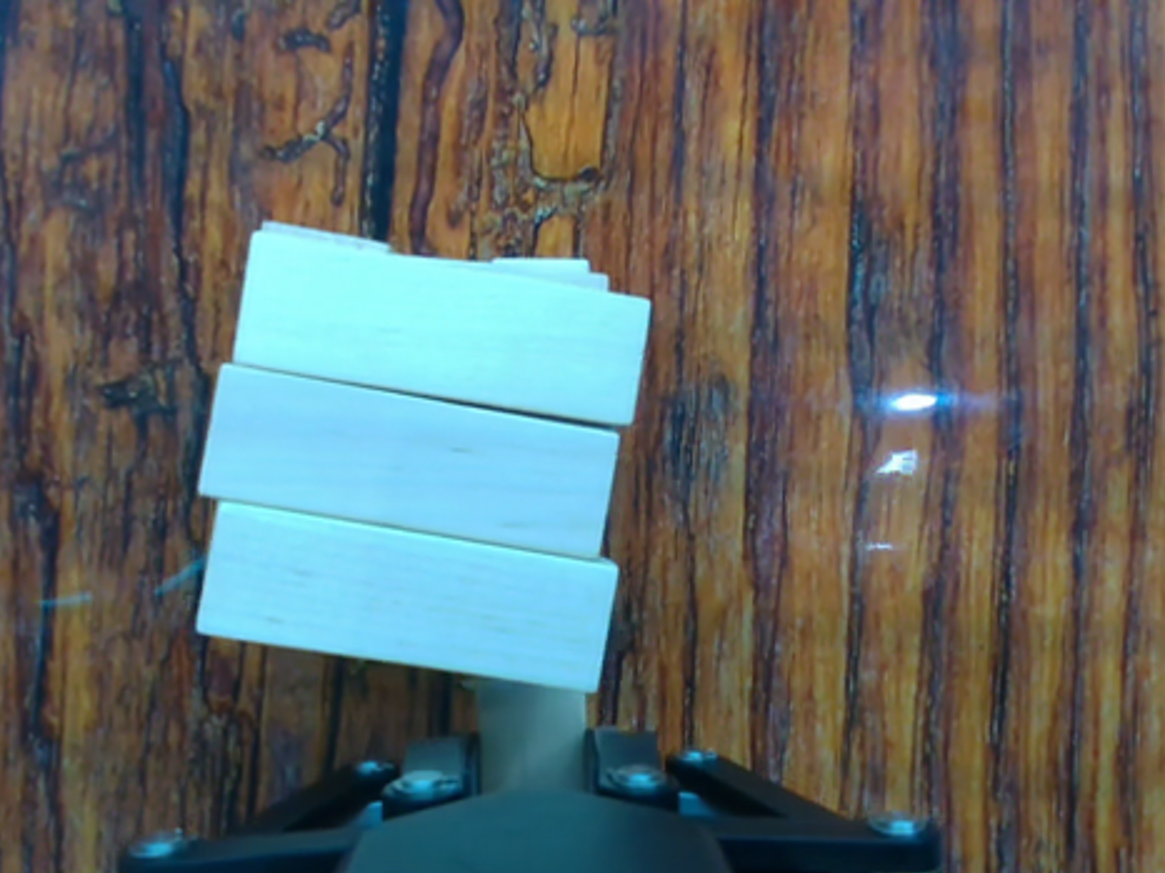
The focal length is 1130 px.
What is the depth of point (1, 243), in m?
0.288
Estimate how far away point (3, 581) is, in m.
0.290
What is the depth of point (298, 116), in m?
0.294
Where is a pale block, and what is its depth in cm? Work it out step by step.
Position in the image: (328, 586)
Opposite edges: (208, 567), (606, 628)
Size in the image = √((606 - 208)² + (628 - 567)²) = 403 px
True size ≈ 7.5 cm
Distance from the camera = focal length × true size / size in the image = 1130 × 7.5 / 403 = 21.0 cm
